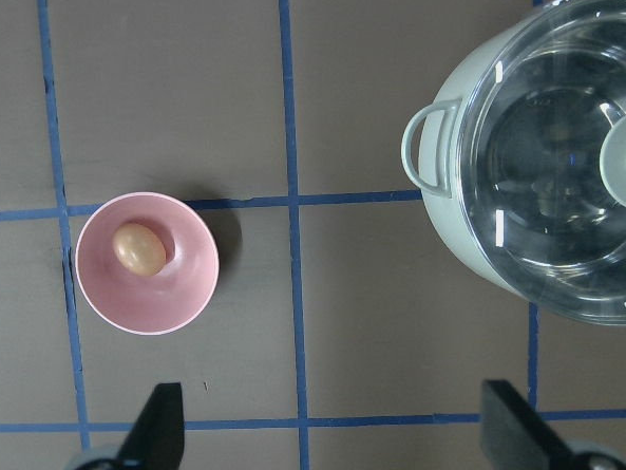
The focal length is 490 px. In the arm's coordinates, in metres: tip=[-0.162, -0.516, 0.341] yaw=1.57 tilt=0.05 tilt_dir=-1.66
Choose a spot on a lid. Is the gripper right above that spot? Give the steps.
Lid: at (543, 168)
Spot straight below the gripper: (320, 240)
Offset right in the image ≈ 0.199 m
Offset up in the image ≈ 0.072 m
Image right, in the arm's axes = (cos(yaw), sin(yaw)) = (cos(1.57), sin(1.57)) = (0.001, 1.000)
Image up, in the arm's axes = (-sin(yaw), cos(yaw)) = (-1.000, 0.001)
Move = offset right * image right + offset up * image up = 0.199 * (0.001, 1.000) + 0.072 * (-1.000, 0.001) = (-0.072, 0.199) m
Goal = tip + move = (-0.162, -0.516) + (-0.072, 0.199) = (-0.234, -0.317) m
Length of the move = sqrt((-0.072)^2 + 0.199^2) = 0.212 m
Lined up (within 0.02 m)? 0.212 >= 0.02, so no
